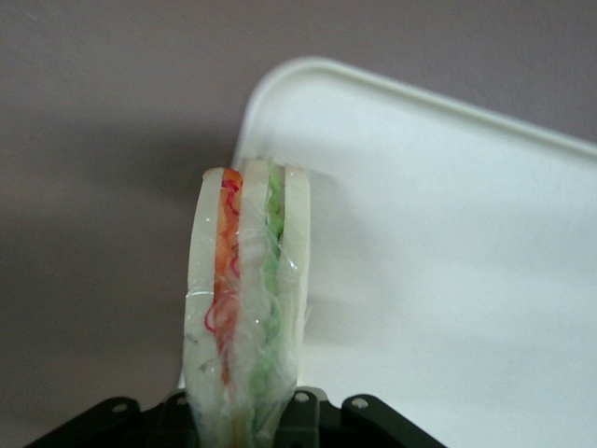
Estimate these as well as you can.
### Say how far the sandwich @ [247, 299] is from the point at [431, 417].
~178 millimetres

